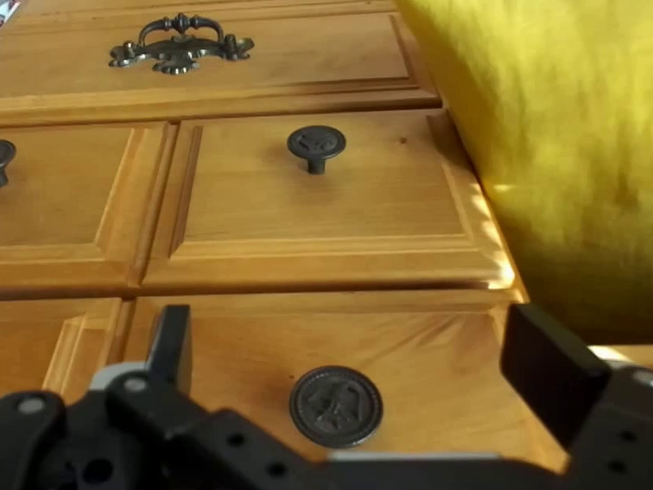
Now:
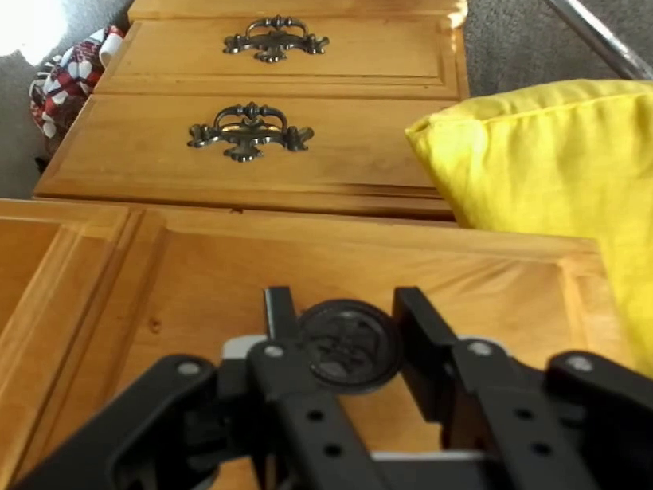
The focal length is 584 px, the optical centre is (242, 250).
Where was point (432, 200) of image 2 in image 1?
[401, 90]
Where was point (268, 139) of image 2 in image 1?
[203, 52]
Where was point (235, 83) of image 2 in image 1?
[159, 12]
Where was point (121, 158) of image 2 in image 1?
[30, 84]
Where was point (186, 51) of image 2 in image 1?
out of view
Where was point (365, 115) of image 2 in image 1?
[308, 26]
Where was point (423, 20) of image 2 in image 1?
out of view
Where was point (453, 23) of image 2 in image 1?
out of view
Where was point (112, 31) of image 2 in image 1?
[17, 0]
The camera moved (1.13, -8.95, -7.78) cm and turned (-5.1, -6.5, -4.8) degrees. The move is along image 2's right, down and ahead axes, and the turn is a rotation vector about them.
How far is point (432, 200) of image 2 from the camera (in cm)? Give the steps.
Same point in image 1: (401, 90)
Lens distortion: small
Without the rotation = (401, 90) rotated by (5.1, 6.5, 4.8) degrees = (497, 43)
Disparity in y = 43 - 200 = -157 px
Pixels from centre = 43 - 250 = -207 px
Depth = (focal length * move down - pixels from centre * move ahead) / disparity = (584 * (-8.95) - (-207) * (-7.78)) / (-157) = (-5226.8 - 1610.46) / (-157) = -6837.26 / (-157) = 43.5 cm
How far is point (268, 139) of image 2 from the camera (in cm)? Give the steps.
Same point in image 1: (203, 52)
Lens distortion: small
Without the rotation = (203, 52) rotated by (5.1, 6.5, 4.8) degrees = (289, -8)
Disparity in y = -8 - 139 = -147 px
Pixels from centre = -8 - 250 = -258 px
Depth = (focal length * move down - pixels from centre * move ahead) / disparity = (584 * (-8.95) - (-258) * (-7.78)) / (-147) = (-5226.8 - 2007.24) / (-147) = -7234.04 / (-147) = 49.2 cm
